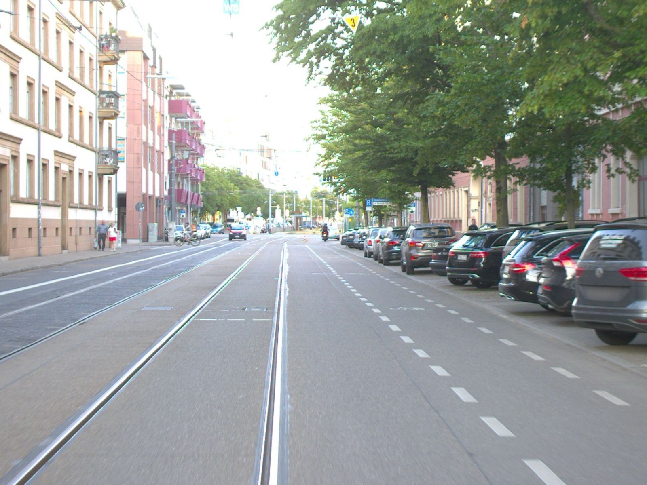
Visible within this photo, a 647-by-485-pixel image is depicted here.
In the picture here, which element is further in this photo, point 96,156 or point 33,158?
point 96,156

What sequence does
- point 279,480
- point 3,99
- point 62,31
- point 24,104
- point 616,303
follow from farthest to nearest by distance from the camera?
point 62,31 → point 24,104 → point 3,99 → point 616,303 → point 279,480

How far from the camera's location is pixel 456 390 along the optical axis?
1264cm

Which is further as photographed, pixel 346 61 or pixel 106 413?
pixel 346 61

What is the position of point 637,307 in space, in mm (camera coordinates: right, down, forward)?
(3712, 766, 16463)

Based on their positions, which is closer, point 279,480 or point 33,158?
point 279,480

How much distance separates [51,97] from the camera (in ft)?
195

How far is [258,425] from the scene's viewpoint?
10081mm

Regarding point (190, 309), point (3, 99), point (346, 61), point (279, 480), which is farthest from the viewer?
point (3, 99)

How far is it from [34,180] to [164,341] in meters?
39.7

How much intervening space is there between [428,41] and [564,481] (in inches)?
1052

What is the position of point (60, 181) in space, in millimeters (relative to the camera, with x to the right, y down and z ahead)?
(-11798, -2718, 61945)

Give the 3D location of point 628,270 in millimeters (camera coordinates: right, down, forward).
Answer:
(3658, 328, 16709)

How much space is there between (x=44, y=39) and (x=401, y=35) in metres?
29.7

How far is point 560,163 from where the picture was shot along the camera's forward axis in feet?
93.0

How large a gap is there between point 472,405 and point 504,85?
16463mm

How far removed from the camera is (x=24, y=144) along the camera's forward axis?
176 feet

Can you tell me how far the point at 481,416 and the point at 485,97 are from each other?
1908 cm

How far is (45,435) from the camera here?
374 inches

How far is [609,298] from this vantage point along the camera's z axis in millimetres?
16983

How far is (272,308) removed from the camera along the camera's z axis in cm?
2327

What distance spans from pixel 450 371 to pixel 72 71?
53211 mm

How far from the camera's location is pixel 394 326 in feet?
66.0
